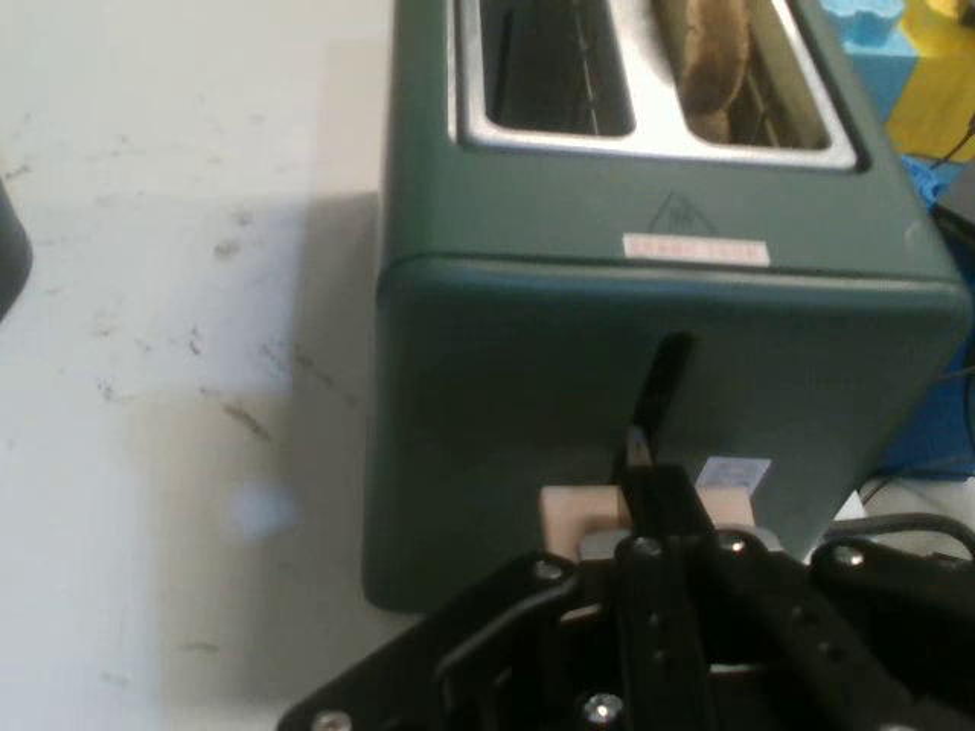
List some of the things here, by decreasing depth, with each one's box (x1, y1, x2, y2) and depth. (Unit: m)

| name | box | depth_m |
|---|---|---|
| yellow plastic block | [888, 0, 975, 163] | 1.111 |
| blue plastic block | [821, 0, 917, 122] | 1.044 |
| green toaster | [0, 184, 32, 318] | 0.355 |
| bread slice | [654, 0, 751, 116] | 0.222 |
| green toaster | [364, 0, 972, 611] | 0.185 |

